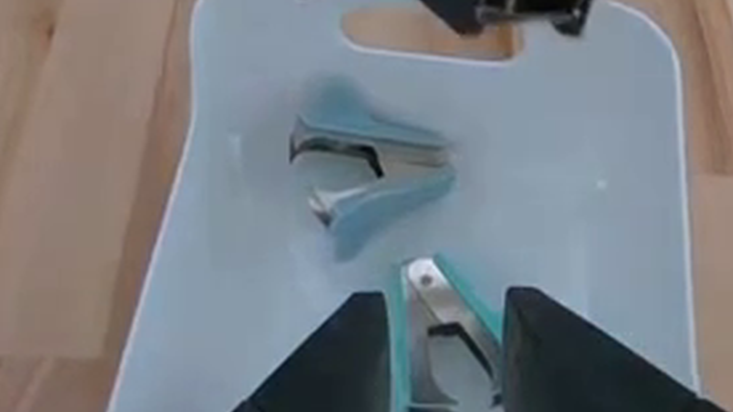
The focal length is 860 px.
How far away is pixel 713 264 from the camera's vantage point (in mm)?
295

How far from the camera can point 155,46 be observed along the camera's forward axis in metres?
0.34

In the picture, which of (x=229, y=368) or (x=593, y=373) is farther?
(x=229, y=368)

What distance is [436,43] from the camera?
341 mm

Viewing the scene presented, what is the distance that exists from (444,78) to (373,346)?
7.79 inches

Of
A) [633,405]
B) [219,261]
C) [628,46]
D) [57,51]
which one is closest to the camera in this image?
[633,405]

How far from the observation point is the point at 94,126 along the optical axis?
32.0 centimetres

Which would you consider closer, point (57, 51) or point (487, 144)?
point (487, 144)

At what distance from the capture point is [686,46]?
13.55 inches

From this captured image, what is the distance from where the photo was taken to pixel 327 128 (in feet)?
0.96

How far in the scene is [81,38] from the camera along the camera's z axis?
342mm

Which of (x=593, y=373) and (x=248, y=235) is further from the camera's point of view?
(x=248, y=235)

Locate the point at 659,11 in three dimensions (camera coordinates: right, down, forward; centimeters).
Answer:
(12.1, -8.0, 35.3)

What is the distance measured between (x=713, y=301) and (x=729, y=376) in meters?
0.03

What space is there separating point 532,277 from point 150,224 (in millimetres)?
132

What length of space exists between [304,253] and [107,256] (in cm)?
6.7

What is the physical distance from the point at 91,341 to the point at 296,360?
0.21 m

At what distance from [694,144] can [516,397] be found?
0.816ft

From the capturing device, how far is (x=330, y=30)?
0.27 metres

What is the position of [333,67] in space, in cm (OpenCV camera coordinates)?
(-1.1, -4.5, 27.8)

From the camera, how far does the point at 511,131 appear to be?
291 millimetres

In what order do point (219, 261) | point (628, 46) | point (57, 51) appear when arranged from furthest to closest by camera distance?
point (57, 51) > point (219, 261) > point (628, 46)

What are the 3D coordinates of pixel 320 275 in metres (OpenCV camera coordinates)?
(-0.015, 0.023, 0.287)
